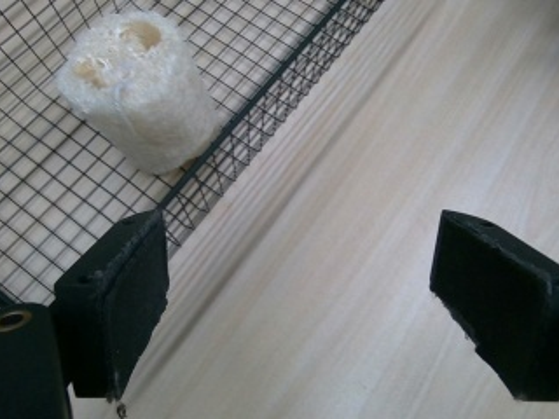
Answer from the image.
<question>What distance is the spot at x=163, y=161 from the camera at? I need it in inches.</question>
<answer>8.1</answer>
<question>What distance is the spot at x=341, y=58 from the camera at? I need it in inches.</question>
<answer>10.8</answer>
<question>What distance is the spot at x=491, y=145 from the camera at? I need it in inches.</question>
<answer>10.4</answer>
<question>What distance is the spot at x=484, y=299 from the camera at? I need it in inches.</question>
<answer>3.2</answer>
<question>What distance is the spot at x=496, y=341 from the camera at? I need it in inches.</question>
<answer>3.0</answer>
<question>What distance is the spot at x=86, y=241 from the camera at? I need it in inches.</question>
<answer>8.8</answer>
